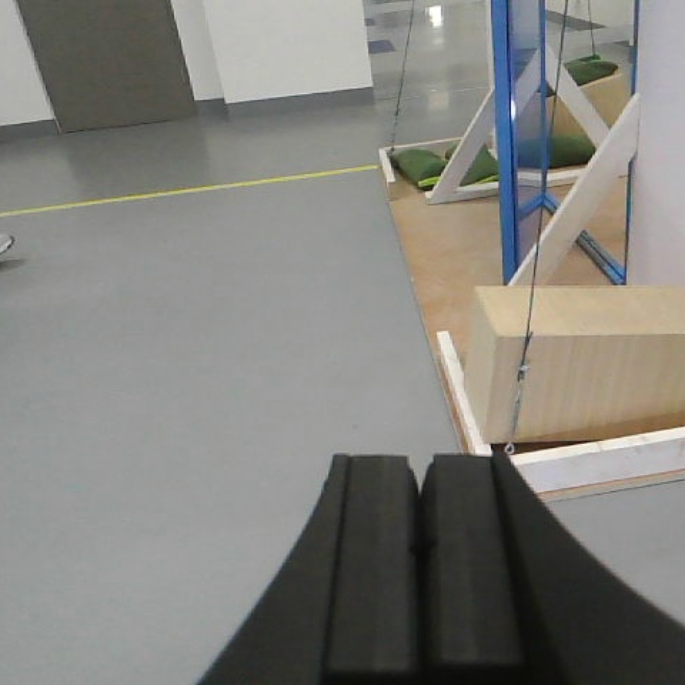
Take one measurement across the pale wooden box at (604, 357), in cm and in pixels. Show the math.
Physical size ≈ 30.4 cm
Opposite edges: (604, 287), (604, 437)
Size in pixels = 437 - 287 = 150 px
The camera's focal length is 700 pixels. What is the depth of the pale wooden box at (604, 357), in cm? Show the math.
Depth = focal length * physical size / size in pixels = 700 * 30.4 / 150 = 141.9 cm
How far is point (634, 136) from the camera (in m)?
1.726
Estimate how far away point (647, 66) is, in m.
1.620
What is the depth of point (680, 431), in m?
1.356
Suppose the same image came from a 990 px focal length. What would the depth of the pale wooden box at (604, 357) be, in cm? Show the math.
Depth = focal length * physical size / size in pixels = 990 * 30.4 / 150 = 200.6 cm
